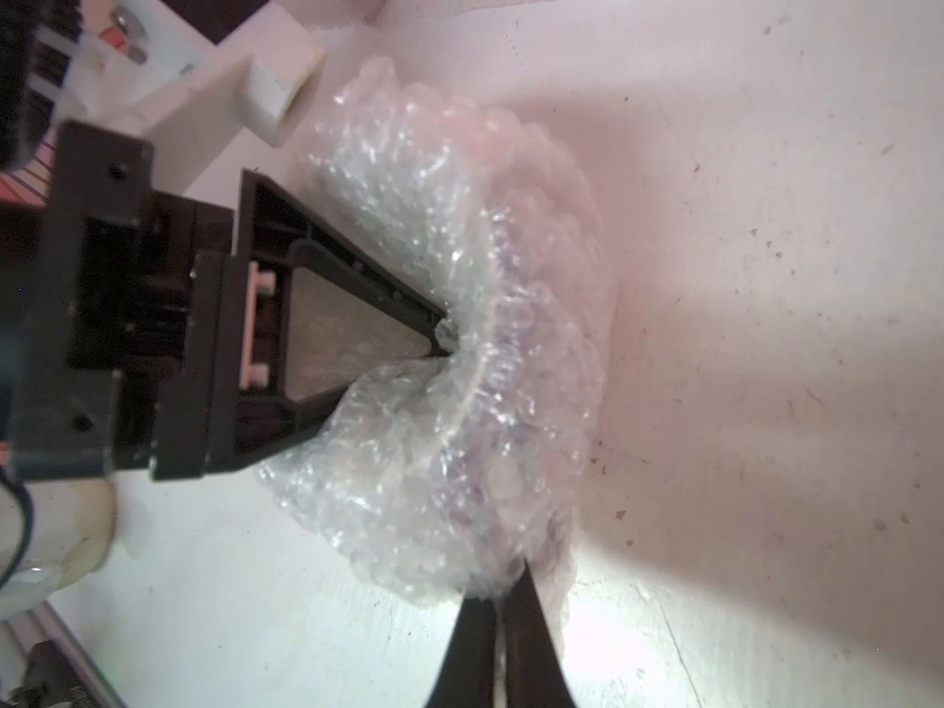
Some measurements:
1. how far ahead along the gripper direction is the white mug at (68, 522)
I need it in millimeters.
136 mm
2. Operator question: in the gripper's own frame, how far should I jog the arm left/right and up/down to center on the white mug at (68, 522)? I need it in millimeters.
left 313 mm, then down 137 mm
